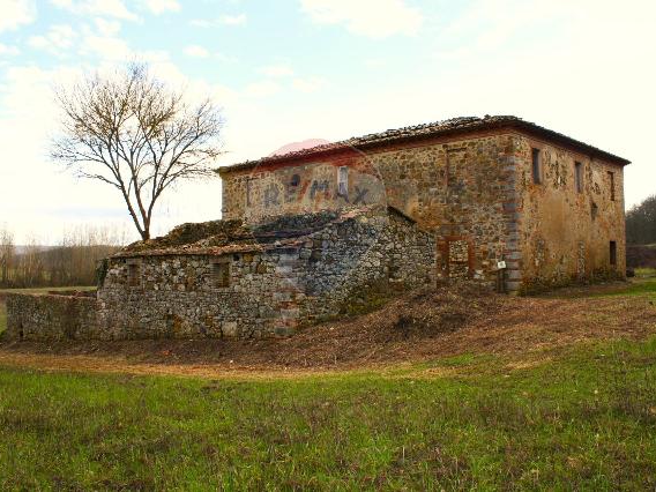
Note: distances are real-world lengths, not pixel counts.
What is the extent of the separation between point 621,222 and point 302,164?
13.4 m

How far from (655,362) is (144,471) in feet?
20.1

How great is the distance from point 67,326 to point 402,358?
10.8 m

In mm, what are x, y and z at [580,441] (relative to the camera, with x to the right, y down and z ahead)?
(2156, 1674, 5232)

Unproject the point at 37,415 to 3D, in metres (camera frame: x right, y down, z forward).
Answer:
(-3.49, 2.03, 7.18)

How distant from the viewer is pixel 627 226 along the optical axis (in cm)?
5341

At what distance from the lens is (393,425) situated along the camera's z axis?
6.05 meters

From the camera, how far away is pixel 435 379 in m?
8.50

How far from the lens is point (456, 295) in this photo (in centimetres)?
1413

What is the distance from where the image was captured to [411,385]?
26.8ft

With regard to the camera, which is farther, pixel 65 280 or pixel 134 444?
pixel 65 280

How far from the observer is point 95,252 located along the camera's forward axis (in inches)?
2214

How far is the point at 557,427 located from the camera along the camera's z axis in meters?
5.60

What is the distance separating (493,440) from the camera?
214 inches

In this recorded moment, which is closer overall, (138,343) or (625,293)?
(138,343)

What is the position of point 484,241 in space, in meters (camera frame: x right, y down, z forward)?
(4.75, -0.12, 18.53)

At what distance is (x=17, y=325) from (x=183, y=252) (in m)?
7.52

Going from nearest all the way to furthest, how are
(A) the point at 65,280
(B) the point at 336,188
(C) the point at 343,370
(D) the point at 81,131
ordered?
1. (C) the point at 343,370
2. (B) the point at 336,188
3. (D) the point at 81,131
4. (A) the point at 65,280

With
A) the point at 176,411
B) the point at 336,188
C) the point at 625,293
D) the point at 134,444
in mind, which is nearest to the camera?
the point at 134,444

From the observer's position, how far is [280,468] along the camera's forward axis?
5116mm

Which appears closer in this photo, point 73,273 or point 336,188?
point 336,188

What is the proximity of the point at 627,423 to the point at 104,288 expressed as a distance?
1427 cm

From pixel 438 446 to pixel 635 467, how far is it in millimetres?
1550
